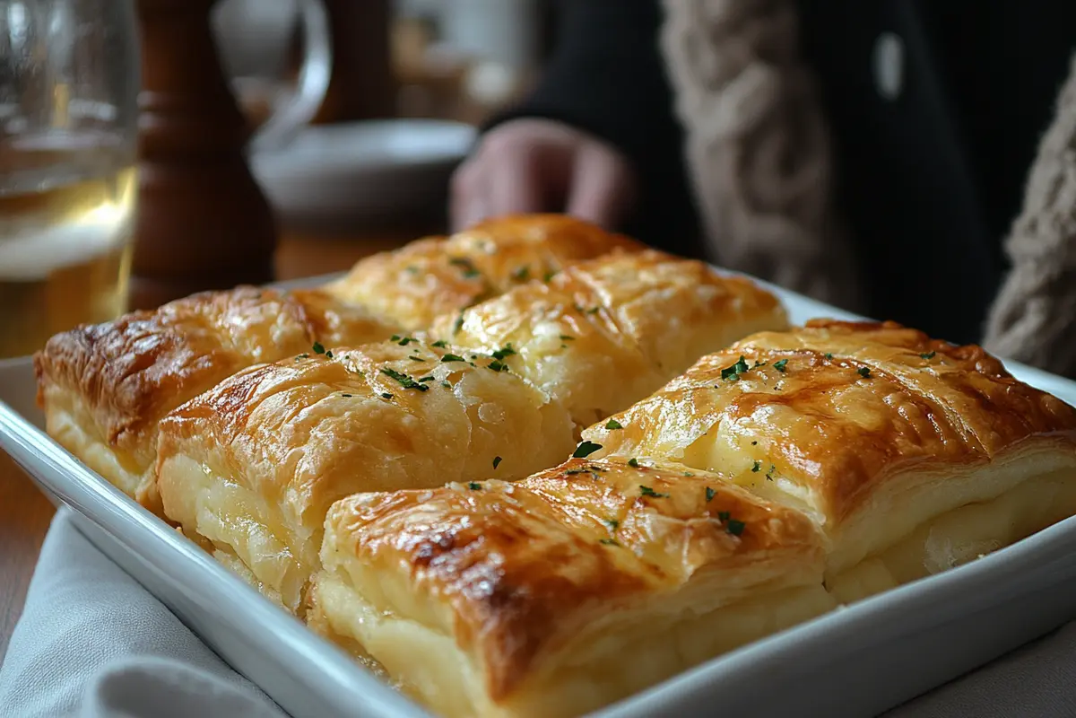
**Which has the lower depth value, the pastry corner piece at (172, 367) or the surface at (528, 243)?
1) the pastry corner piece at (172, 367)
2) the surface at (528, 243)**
1) the pastry corner piece at (172, 367)

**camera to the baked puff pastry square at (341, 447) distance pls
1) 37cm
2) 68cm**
1) 37cm

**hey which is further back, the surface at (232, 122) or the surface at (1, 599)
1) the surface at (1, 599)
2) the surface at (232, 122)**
2) the surface at (232, 122)

